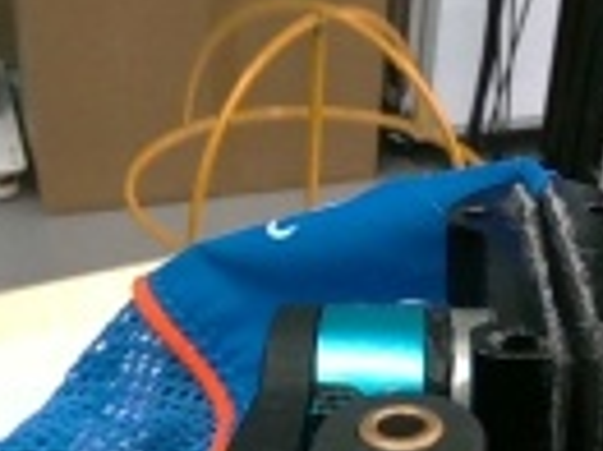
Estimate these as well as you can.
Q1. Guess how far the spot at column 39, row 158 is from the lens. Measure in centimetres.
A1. 210.1 centimetres.

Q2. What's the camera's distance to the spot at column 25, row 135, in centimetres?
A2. 229.9 centimetres.

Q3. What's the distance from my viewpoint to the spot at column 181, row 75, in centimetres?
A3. 209.4 centimetres.

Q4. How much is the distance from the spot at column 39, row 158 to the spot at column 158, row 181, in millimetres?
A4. 242 millimetres.

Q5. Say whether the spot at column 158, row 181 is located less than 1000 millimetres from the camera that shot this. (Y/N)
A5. N.

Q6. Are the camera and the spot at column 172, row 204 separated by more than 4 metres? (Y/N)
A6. N.

